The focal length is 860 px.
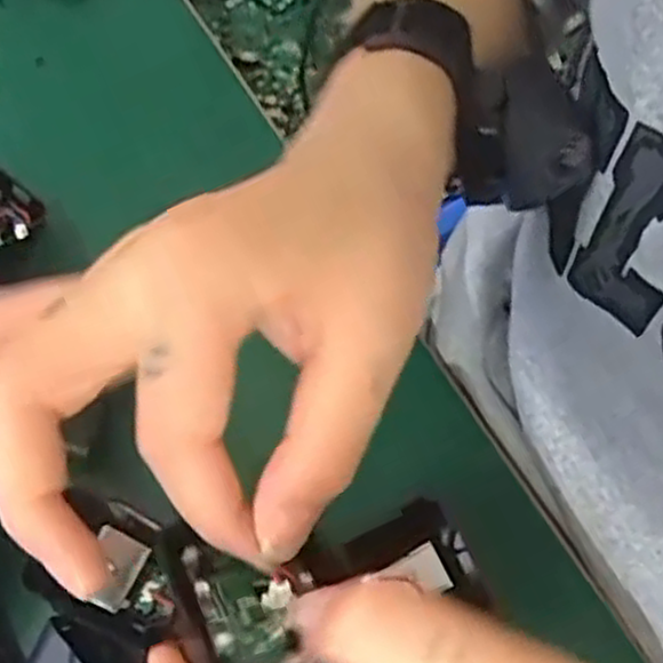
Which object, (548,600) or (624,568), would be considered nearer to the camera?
(624,568)

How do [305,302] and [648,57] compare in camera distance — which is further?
[648,57]

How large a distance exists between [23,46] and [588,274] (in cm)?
30.8

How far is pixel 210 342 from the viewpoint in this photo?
193 mm

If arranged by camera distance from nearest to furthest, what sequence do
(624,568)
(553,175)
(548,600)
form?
1. (553,175)
2. (624,568)
3. (548,600)

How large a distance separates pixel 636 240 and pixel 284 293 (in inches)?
5.46

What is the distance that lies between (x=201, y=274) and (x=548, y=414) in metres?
0.228

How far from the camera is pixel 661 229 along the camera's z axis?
27.2cm

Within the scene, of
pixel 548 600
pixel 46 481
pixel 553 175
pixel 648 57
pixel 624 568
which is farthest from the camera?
pixel 548 600

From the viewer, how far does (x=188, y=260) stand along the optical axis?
0.195 m

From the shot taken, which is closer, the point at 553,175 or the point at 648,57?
the point at 648,57

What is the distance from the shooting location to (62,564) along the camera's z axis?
18.4cm

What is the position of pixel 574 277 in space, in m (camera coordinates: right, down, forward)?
(0.089, -0.019, 0.325)

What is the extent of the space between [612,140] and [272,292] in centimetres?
13.4

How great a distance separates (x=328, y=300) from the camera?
205 millimetres

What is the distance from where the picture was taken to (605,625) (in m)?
0.399

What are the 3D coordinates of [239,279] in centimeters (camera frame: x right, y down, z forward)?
(-2.1, -1.1, 19.6)

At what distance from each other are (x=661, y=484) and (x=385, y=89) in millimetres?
191

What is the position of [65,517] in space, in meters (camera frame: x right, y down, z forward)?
(-0.060, 0.042, 0.187)

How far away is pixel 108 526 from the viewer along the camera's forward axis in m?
0.319

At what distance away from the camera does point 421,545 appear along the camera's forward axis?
322 millimetres

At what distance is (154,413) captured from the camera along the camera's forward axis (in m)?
0.191

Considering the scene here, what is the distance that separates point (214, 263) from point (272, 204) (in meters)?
0.020
